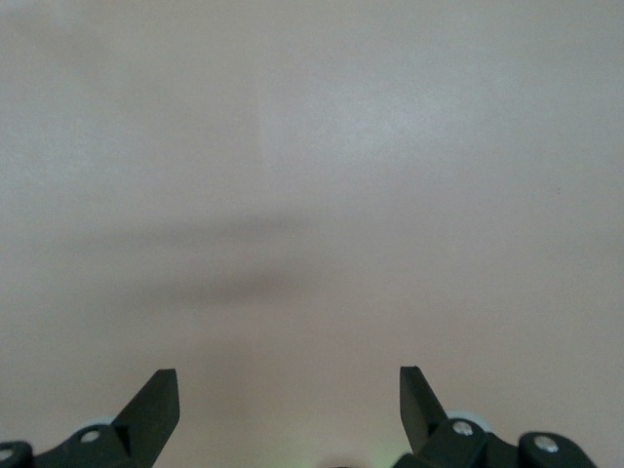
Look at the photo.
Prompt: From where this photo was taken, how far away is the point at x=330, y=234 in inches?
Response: It's roughly 24.4 in from the lens.

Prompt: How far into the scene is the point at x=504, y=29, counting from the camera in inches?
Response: Estimated at 21.8 in.

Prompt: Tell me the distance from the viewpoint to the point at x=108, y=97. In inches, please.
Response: Roughly 23.0 in.

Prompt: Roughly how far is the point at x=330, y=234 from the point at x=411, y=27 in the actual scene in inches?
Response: Around 13.2 in.

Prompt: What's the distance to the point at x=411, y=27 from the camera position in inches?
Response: That's 21.9 in.

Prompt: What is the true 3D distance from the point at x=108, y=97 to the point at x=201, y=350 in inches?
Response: ~17.5 in

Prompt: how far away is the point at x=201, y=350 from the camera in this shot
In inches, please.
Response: Close to 26.2 in.

